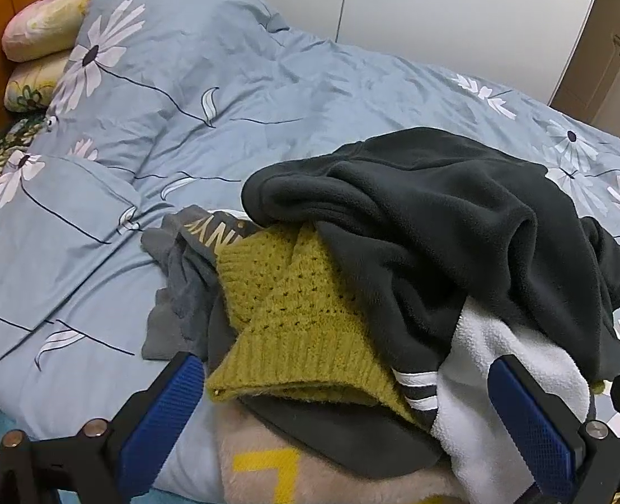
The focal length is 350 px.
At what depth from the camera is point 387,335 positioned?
7.22 inches

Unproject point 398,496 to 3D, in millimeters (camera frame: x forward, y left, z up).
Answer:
(187, -56, -169)

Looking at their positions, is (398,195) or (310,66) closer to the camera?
(398,195)

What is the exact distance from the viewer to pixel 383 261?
0.189 meters

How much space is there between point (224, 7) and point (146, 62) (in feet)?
0.668

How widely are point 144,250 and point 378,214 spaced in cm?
28.4

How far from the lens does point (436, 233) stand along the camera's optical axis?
0.175 metres

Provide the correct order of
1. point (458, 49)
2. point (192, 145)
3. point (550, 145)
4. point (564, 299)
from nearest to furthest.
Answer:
point (564, 299) → point (192, 145) → point (550, 145) → point (458, 49)

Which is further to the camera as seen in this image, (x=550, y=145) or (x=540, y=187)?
(x=550, y=145)

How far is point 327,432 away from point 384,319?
8.9cm

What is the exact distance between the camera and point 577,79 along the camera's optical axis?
178.6 centimetres

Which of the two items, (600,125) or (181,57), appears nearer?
(181,57)

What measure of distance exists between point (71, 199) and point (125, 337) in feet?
0.676

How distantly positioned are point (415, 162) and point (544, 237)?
14.5cm

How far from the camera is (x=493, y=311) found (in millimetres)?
166

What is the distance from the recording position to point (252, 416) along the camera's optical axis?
22.4 centimetres

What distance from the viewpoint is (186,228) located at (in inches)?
12.35

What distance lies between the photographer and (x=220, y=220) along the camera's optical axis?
30.4 cm

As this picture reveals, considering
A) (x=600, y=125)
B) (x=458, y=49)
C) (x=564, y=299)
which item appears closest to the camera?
(x=564, y=299)

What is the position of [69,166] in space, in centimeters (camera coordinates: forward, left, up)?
(39.0, 34.4, 11.9)

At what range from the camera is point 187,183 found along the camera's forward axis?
0.455 meters

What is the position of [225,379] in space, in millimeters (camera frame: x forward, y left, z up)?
(178, 48, -70)

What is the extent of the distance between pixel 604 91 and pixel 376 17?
2.007m
